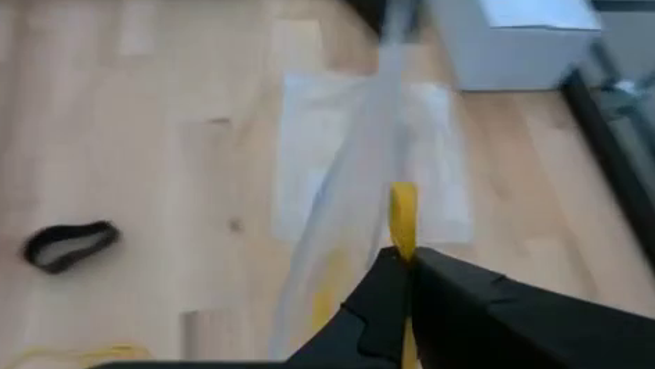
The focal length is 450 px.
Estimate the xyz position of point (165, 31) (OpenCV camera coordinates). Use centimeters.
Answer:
(-14.7, -14.1, 42.4)

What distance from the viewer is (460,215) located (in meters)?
0.353

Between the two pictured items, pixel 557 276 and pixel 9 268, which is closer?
pixel 9 268

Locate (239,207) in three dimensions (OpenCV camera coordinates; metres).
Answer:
(-0.065, 0.017, 0.342)

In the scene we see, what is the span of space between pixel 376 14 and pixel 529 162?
0.322 meters

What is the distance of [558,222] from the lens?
1.176 ft

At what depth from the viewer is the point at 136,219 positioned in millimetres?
330

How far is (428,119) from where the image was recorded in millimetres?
400

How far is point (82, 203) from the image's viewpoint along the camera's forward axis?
333mm

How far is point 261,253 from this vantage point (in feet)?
1.066

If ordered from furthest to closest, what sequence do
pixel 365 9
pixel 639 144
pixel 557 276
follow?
pixel 639 144
pixel 557 276
pixel 365 9

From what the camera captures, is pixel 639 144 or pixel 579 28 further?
pixel 639 144

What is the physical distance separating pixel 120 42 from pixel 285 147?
18.2 centimetres

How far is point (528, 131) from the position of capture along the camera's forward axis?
40.5 centimetres

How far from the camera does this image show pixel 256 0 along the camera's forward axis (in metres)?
0.457

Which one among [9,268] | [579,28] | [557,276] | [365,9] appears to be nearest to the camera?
[365,9]

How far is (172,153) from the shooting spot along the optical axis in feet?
1.180

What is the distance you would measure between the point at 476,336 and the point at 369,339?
0.016 meters

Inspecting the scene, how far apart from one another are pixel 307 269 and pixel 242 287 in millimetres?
46

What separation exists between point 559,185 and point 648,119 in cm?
137.7

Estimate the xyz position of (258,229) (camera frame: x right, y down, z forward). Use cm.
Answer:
(-5.0, 3.3, 33.4)

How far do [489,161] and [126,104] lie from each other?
30.7cm

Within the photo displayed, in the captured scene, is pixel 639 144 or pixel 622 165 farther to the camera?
pixel 639 144
